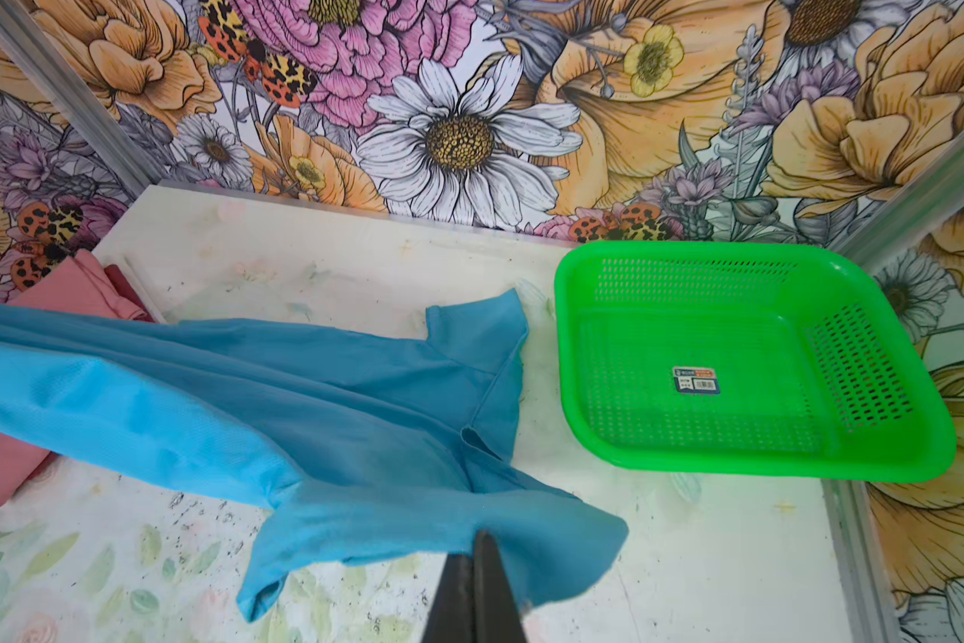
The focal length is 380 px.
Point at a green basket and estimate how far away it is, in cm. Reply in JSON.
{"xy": [860, 361], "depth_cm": 44.3}
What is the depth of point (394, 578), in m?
0.407
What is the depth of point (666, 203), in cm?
55.1
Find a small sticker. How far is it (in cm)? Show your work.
Position in the image: (695, 380)
Opposite edges: (675, 379), (717, 381)
Span in the image = √((717 − 675)² + (381 − 379)²) = 42 px
Actual span ≈ 5.4 cm
Distance = focal length × actual span ÷ span in the image = 380 × 5.4 ÷ 42 = 48.9 cm
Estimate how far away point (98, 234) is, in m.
0.698
